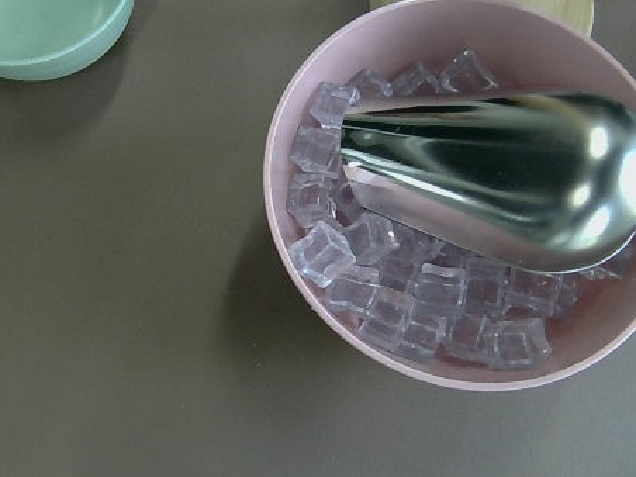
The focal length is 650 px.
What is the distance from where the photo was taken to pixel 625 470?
37.1 centimetres

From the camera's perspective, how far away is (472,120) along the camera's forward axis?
312 mm

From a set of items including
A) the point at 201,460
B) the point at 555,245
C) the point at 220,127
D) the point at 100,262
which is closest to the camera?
the point at 555,245

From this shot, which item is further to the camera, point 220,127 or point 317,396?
point 220,127

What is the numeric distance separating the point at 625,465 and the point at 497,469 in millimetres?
74

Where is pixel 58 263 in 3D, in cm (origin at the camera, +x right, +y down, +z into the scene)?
(-15.4, 1.5, 38.2)

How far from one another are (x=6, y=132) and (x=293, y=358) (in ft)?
0.745

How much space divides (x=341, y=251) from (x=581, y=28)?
245mm

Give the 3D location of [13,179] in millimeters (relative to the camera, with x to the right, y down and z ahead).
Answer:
(-187, -36, 394)

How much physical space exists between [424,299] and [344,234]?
0.174 ft

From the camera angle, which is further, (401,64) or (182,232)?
(182,232)

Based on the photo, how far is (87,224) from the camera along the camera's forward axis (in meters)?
0.390

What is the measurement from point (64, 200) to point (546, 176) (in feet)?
0.901

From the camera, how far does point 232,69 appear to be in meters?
0.424

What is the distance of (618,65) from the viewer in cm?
33.2

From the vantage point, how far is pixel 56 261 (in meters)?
0.382

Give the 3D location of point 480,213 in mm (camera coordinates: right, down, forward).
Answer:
(76, -12, 306)

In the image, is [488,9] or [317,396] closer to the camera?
[488,9]

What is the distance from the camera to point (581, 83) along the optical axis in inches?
13.68

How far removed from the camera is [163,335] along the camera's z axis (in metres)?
0.375

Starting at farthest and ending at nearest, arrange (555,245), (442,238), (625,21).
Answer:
1. (625,21)
2. (442,238)
3. (555,245)

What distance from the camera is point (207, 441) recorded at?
0.360 m

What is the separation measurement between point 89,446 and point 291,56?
10.63 inches
